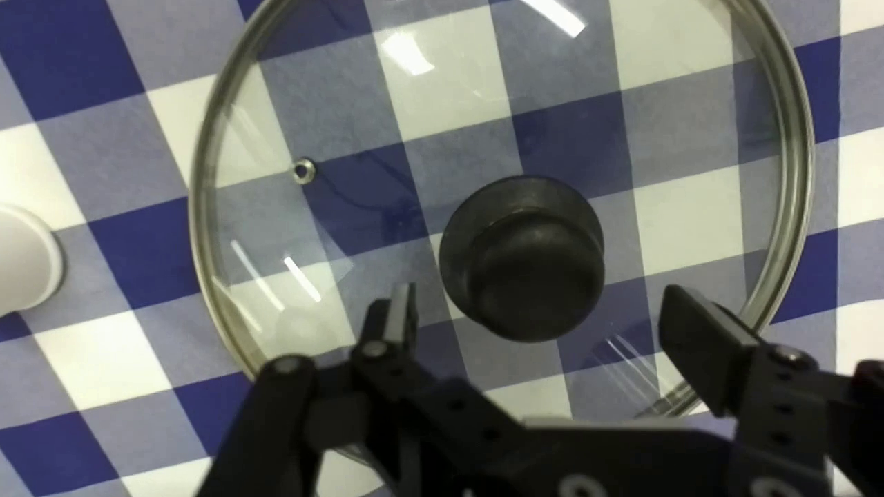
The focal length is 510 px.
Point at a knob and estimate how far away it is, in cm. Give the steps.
Location: (535, 277)
Edges: (521, 175), (521, 342)
Apparent span = 342 − 175 = 167 px
Real span ≈ 5.7 cm
Distance = focal length × real span / apparent span = 510 × 5.7 / 167 = 17.4 cm
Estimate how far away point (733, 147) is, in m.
0.207
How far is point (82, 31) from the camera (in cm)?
18.3
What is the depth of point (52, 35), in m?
0.183
